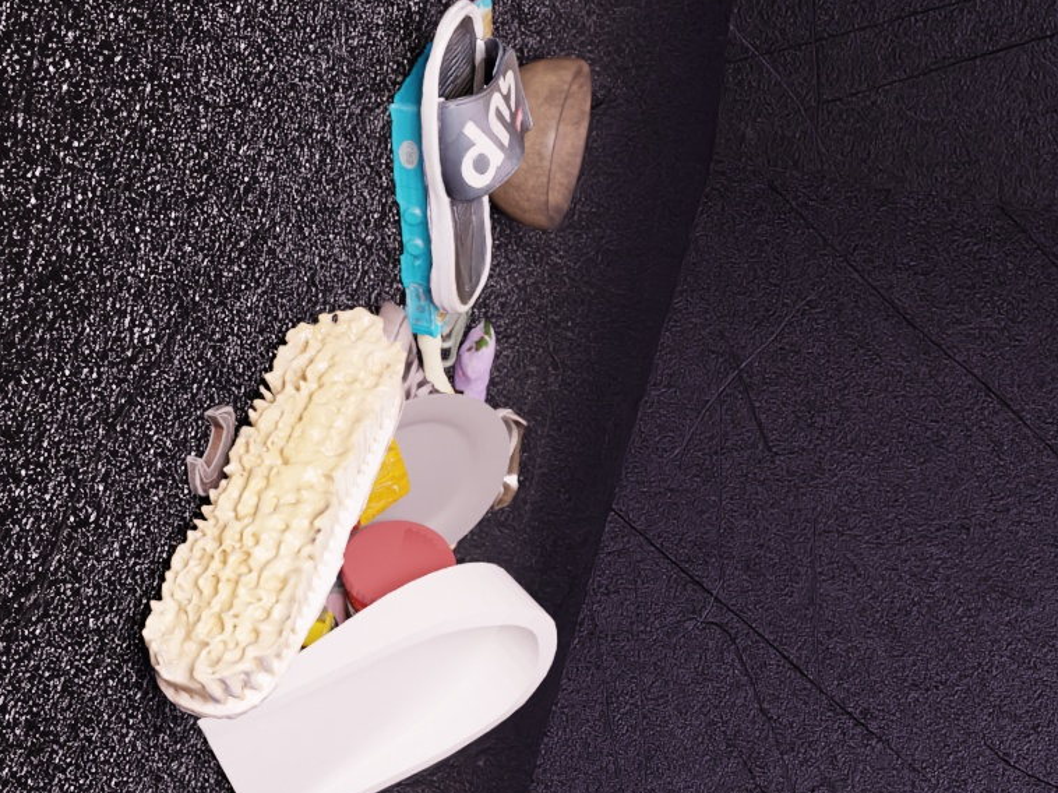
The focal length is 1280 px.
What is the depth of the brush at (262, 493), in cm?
75.9
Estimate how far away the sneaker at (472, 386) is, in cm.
103.3
